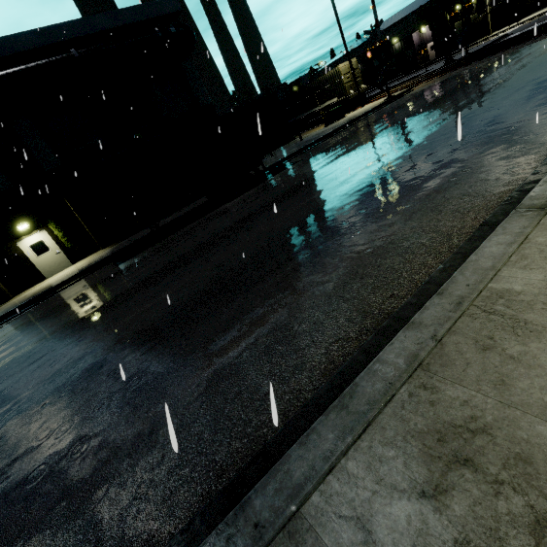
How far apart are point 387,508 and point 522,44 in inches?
1069

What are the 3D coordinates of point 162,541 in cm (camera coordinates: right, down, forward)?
(-81, 197, 230)

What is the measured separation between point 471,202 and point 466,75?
19257 millimetres

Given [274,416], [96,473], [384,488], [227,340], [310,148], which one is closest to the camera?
[274,416]

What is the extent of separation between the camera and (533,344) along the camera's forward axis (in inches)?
81.7

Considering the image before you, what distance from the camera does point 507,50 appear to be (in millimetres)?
19550

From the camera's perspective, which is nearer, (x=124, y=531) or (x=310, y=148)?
(x=124, y=531)

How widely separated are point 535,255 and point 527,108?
7.33 metres

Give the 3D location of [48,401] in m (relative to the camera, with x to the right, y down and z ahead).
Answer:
(-3.65, 2.08, 5.07)

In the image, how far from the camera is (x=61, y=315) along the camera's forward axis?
9872 millimetres

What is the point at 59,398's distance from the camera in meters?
4.99

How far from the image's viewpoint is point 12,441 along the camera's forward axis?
14.7 feet

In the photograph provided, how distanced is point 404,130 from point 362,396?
12.3m

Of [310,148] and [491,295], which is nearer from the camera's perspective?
[491,295]

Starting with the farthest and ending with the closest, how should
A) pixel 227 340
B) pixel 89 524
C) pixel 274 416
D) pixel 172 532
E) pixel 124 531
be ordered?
pixel 227 340 → pixel 89 524 → pixel 124 531 → pixel 172 532 → pixel 274 416

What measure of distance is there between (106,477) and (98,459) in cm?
37

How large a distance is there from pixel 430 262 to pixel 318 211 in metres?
4.19

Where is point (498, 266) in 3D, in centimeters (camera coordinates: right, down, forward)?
(207, -6, 283)

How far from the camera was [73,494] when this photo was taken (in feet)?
10.2

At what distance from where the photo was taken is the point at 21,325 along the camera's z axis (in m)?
11.1

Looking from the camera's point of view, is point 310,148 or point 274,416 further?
point 310,148

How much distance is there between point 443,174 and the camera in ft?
20.4

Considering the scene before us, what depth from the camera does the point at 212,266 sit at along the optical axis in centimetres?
751
